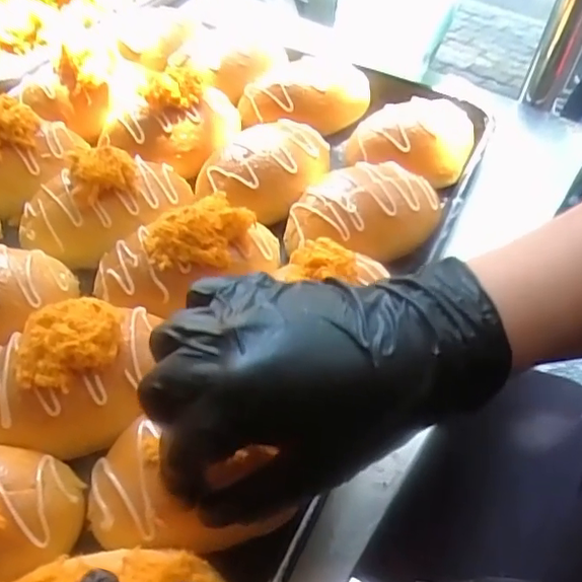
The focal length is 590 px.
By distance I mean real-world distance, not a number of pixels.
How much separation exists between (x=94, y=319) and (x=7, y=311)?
0.239 feet

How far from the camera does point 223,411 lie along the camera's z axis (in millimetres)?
210

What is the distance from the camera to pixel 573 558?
0.31 metres

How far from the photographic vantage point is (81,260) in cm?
41.8

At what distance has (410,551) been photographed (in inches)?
15.76

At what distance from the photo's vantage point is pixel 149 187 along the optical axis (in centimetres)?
43.6

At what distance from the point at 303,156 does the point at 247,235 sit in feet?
0.35

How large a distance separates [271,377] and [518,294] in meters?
0.11

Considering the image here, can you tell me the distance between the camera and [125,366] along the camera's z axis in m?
0.33

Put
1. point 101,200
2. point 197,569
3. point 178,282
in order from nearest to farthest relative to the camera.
1. point 197,569
2. point 178,282
3. point 101,200

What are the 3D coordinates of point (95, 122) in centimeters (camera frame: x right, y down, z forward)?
(-16.7, -14.5, 50.9)

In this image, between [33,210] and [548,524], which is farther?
[33,210]

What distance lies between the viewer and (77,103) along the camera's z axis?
1.648 ft

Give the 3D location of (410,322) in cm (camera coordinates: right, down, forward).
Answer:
(4.6, 1.2, 22.9)

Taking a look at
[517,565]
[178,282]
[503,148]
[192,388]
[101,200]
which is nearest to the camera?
[192,388]

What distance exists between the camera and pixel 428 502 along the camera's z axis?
398 mm

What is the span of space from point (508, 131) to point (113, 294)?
17.48 inches

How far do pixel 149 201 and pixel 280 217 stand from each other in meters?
0.10

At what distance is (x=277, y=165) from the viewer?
0.45m

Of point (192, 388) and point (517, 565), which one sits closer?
point (192, 388)

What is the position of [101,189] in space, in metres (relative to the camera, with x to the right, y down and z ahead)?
(-0.131, -0.071, 0.411)

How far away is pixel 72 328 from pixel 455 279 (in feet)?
0.66

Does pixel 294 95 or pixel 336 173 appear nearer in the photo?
pixel 336 173
